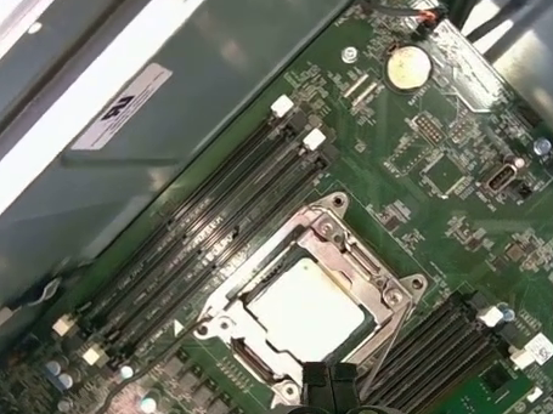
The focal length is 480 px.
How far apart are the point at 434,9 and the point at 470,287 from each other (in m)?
0.130

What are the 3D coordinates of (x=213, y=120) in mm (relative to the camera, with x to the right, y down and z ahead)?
(-28, -38, 214)

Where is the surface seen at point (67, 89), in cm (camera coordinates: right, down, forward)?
(-3.7, -2.1, 8.6)

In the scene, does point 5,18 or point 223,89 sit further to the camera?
point 5,18

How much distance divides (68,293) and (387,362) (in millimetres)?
163

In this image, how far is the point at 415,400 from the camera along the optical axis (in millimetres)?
236

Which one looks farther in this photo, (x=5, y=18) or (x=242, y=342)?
(x=5, y=18)

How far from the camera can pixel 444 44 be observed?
0.221m

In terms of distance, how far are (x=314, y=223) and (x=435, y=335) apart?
0.267 feet

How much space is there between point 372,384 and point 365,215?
0.084 meters

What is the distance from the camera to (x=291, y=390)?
0.238 metres

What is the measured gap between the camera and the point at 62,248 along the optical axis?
0.196 meters

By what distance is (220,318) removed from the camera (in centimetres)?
23.7

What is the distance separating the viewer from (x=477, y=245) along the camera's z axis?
0.751ft

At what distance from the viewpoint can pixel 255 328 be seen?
0.771ft

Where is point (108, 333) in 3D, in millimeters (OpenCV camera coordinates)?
(-83, 63, 244)

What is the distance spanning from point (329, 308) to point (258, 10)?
0.142m

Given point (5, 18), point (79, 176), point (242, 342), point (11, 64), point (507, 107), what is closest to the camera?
point (11, 64)

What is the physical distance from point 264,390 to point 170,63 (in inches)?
7.01

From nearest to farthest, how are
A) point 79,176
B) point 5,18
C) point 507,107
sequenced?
point 79,176
point 507,107
point 5,18

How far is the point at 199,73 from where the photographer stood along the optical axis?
0.150m

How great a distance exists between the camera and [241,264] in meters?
0.238
